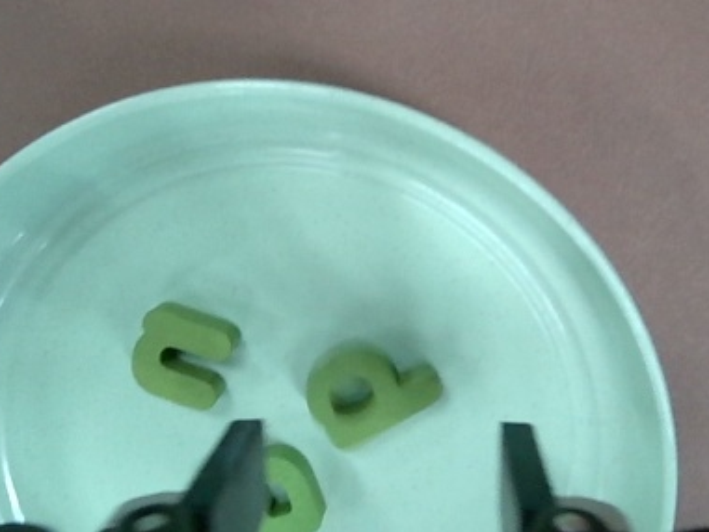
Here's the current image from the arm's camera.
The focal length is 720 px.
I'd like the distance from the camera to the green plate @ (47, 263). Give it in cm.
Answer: About 19.4 cm.
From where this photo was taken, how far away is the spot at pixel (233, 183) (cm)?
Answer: About 18.7 cm.
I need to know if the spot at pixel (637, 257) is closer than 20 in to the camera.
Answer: Yep.
